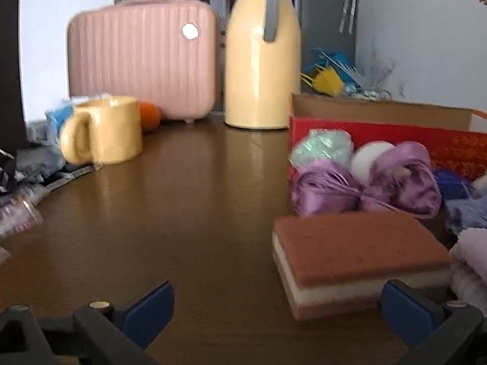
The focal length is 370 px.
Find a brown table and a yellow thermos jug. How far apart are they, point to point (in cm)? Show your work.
Brown table: pixel (193, 208), depth: about 33.1 cm
Yellow thermos jug: pixel (262, 50), depth: about 59.3 cm
Gap across the image: about 26.1 cm
Depth gap = 59.3 - 33.1 = 26.2 cm
Total distance = sqrt(gap across the image^2 + depth gap^2) = sqrt(26.1^2 + 26.2^2) = 37.0 cm
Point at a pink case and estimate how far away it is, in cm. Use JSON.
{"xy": [143, 55], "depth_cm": 61.7}
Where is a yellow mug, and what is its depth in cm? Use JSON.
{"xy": [108, 131], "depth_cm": 43.5}
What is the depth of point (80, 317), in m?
0.09
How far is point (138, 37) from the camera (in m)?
0.60
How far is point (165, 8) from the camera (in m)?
0.59
